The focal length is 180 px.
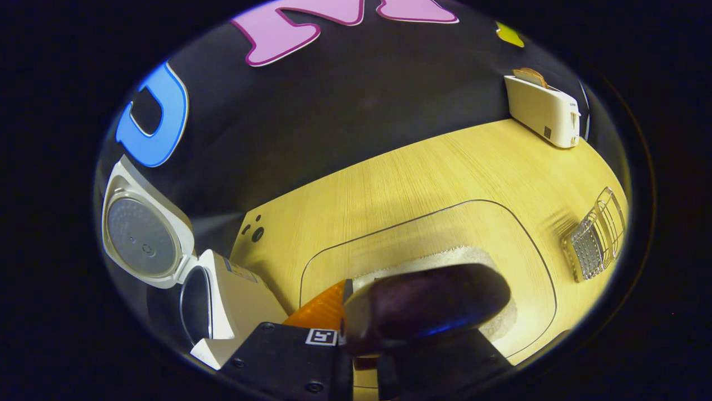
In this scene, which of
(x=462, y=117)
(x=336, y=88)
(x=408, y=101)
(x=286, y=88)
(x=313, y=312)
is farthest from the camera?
(x=462, y=117)

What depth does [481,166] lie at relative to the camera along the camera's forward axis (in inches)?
11.43

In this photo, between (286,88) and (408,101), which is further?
(408,101)

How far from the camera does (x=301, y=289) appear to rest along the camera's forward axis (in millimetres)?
280

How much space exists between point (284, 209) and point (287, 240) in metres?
0.12

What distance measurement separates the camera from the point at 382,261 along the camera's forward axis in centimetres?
25.9

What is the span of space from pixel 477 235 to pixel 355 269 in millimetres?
196

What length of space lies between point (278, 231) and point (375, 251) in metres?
0.27

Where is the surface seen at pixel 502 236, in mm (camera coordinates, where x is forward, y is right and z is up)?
(190, 211, -56)

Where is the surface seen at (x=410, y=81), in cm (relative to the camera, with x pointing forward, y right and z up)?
(24.9, 9.7, 24.8)

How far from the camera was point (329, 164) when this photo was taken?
1.379ft

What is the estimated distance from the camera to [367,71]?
224 mm

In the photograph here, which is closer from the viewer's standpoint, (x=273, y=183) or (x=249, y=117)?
(x=249, y=117)

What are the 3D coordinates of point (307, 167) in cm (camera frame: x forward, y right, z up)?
(41.4, -11.6, 8.9)

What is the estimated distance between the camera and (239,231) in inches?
20.36

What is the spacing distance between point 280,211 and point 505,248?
0.52m

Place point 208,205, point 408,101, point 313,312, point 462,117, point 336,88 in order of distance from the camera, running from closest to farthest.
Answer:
point 313,312
point 336,88
point 408,101
point 462,117
point 208,205

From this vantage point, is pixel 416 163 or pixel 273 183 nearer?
pixel 416 163

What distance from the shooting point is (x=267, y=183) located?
43.1cm

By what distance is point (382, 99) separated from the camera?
28.3 cm

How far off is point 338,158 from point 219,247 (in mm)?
528

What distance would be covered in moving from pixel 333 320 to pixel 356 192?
331 mm

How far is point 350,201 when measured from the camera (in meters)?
0.39
